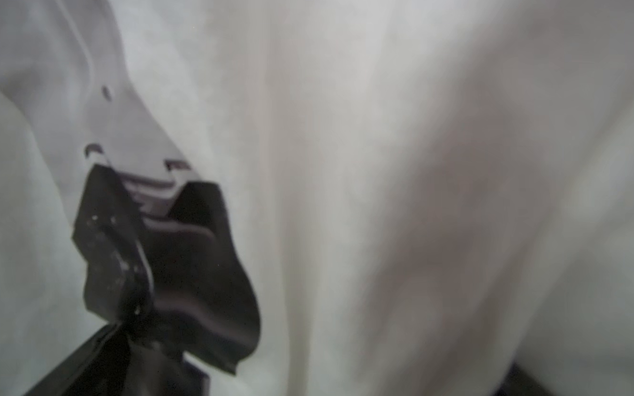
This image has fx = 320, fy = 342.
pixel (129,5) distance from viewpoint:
67 mm
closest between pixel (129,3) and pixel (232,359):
Pixel (129,3)
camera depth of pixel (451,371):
84 mm
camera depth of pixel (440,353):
81 mm
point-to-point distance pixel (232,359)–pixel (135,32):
90 mm
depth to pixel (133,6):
66 mm
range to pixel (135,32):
69 mm
